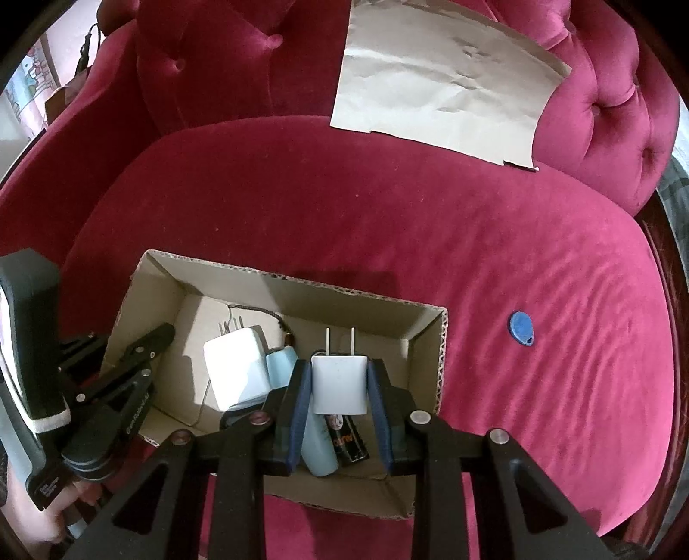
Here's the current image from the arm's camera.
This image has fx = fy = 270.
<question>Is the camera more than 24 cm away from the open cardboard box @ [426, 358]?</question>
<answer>nope</answer>
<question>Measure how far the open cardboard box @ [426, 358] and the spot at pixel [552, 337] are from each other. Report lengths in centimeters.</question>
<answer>It comes to 16.0 cm.</answer>
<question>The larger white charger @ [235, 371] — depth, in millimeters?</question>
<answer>That's 164 mm.</answer>
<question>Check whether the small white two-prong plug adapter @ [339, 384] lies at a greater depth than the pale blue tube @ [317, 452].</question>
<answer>nope</answer>
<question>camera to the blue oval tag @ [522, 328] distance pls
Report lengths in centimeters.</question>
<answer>Close to 19.5 cm.</answer>
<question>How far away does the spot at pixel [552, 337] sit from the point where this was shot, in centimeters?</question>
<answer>Around 19.3 cm.</answer>
